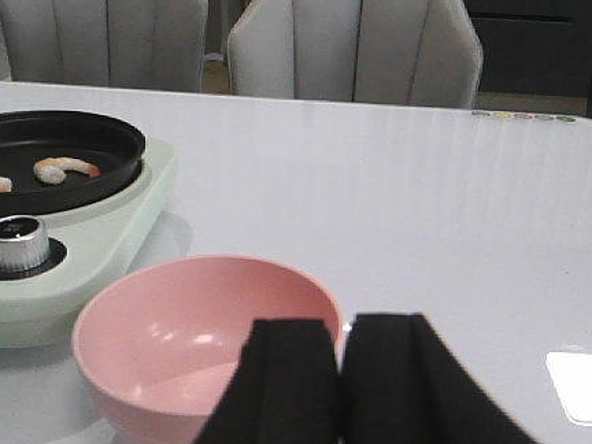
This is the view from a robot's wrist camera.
the spot at <78, 145> depth from viewpoint - 22.0in
the spot at <262, 11> depth - 49.8in
range to the spot at <185, 141> - 29.2in
